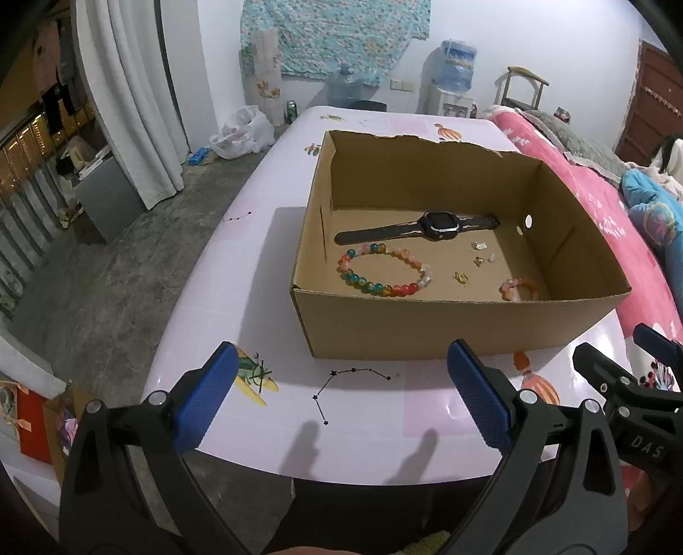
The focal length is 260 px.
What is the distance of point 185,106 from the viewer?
122.1cm

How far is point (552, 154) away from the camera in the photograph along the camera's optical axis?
0.46 metres

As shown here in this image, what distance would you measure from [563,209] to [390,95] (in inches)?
75.81

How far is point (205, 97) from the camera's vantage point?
1199mm

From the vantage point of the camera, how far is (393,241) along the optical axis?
1.029 feet

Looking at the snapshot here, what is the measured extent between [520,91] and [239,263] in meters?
2.39

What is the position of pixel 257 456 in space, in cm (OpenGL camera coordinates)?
(-7.2, -15.5, -17.1)

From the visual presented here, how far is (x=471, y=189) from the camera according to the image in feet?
1.03

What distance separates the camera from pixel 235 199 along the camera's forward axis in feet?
1.25

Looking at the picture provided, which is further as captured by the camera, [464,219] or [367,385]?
[464,219]

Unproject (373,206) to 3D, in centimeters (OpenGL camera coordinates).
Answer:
(4.1, 8.8, -34.9)

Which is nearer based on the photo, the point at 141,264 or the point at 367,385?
the point at 367,385

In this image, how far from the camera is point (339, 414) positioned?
0.20 meters

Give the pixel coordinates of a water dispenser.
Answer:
(454, 76)

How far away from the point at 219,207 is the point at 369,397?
1.18 m

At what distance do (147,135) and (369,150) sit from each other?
1.27 meters

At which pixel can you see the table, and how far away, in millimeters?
(239, 264), 293 millimeters

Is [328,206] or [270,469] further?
[328,206]

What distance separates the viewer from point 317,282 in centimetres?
21.6

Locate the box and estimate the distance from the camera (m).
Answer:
(448,324), 0.157 m
